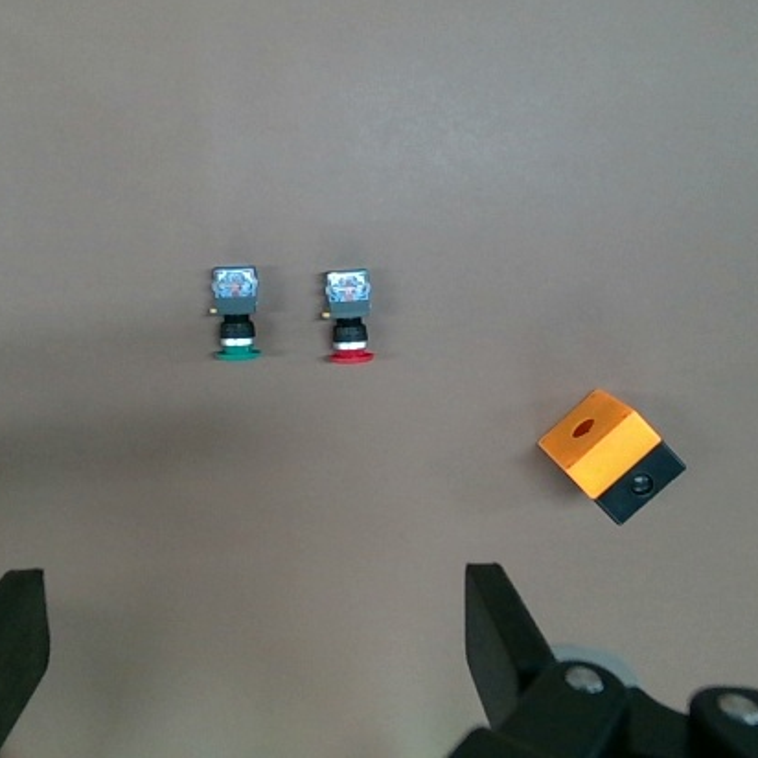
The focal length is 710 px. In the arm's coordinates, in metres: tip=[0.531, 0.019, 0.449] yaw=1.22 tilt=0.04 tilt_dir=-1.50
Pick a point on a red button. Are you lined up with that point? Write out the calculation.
Red button: pixel (348, 319)
Going straight down, the gripper lands at: (305, 319)
Error right in the picture ≈ 0.036 m
Error up in the picture ≈ 0.003 m
Picture right, in the arm's axes = (cos(yaw), sin(yaw)) = (cos(1.22), sin(1.22)) = (0.344, 0.939)
Picture up, in the arm's axes = (-sin(yaw), cos(yaw)) = (-0.939, 0.344)
Move = error right * picture right + error up * picture up = 0.036 * (0.344, 0.939) + 0.003 * (-0.939, 0.344) = (0.010, 0.035) m
New position = tip + move = (0.531, 0.019) + (0.010, 0.035) = (0.541, 0.054) m
Distance to move = sqrt(0.010^2 + 0.035^2) = 0.036 m
Lined up (within 0.02 m)? 0.036 >= 0.02, so no
